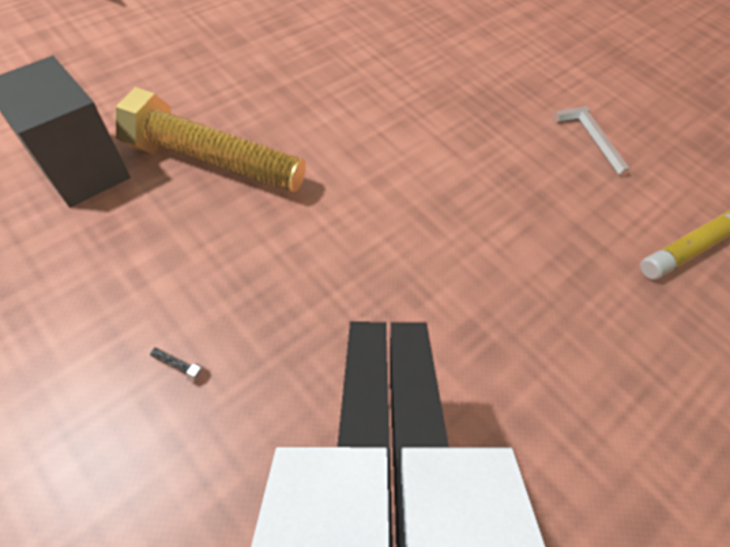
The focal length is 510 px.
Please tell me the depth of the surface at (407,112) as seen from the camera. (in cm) 27.5cm
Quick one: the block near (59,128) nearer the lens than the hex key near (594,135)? yes
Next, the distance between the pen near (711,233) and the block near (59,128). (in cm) 28.0cm
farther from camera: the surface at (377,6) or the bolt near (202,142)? the surface at (377,6)
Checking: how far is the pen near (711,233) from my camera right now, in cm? 22.9cm
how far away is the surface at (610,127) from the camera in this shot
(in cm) 27.9cm
